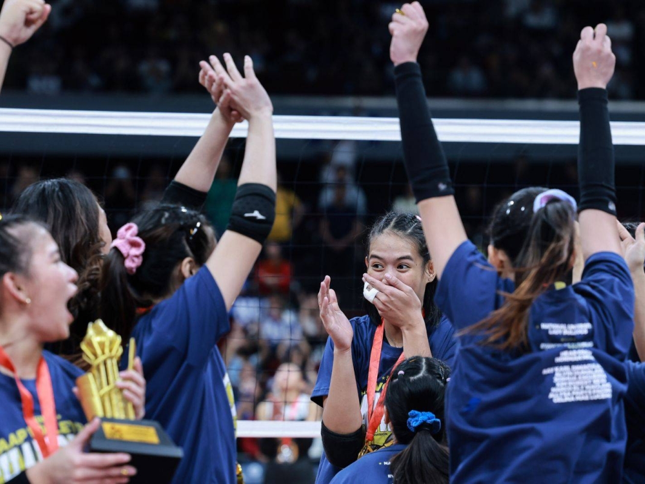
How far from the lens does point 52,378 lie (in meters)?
4.87

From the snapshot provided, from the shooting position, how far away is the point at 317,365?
1750 centimetres

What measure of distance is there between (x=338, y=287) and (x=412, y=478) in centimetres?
1464

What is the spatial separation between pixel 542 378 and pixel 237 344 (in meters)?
14.0

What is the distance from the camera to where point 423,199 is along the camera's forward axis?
509 centimetres

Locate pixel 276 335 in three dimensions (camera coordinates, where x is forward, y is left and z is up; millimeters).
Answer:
(18957, 522, -1057)

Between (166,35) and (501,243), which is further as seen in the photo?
(166,35)

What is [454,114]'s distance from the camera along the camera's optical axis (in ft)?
76.4

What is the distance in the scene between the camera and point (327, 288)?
277 inches

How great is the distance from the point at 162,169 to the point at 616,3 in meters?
11.4

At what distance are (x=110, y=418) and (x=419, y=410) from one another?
1.87 meters

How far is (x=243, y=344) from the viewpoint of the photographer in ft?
60.7

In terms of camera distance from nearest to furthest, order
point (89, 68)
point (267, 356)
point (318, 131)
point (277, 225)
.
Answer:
point (318, 131)
point (267, 356)
point (277, 225)
point (89, 68)

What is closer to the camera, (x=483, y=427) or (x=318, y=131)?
(x=483, y=427)

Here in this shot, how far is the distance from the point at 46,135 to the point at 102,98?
26.1 feet

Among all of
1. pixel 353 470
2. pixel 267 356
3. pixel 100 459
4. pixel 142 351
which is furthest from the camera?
pixel 267 356

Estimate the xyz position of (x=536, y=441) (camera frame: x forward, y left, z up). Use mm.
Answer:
(4742, -607, -567)

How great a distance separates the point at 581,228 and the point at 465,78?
23504 millimetres

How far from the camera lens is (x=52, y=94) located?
77.4 ft

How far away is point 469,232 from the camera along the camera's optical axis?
2164 cm

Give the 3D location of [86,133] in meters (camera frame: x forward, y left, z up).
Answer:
(10.03, 1.41, 0.65)

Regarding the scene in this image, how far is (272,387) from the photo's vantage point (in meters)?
17.2
